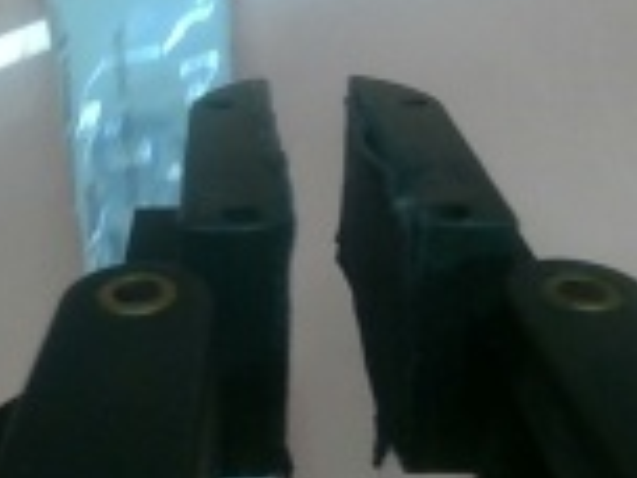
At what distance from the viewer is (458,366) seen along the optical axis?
84 millimetres

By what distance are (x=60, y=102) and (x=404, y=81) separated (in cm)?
5.6

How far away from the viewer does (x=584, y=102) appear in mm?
151

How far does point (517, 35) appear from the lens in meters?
0.151

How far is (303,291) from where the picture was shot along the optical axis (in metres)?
0.143

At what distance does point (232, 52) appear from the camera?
148 mm

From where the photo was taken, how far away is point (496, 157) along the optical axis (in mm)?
149

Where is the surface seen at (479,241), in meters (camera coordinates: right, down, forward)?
(0.014, 0.000, 0.081)

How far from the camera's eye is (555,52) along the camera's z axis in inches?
5.95

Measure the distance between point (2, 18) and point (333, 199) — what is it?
0.062 metres

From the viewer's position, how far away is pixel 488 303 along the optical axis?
3.24 inches

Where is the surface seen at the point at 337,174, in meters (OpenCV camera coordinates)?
(0.003, -0.010, 0.146)

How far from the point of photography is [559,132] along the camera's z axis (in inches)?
5.91

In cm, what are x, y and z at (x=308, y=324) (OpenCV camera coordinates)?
(-0.2, 1.4, 14.4)
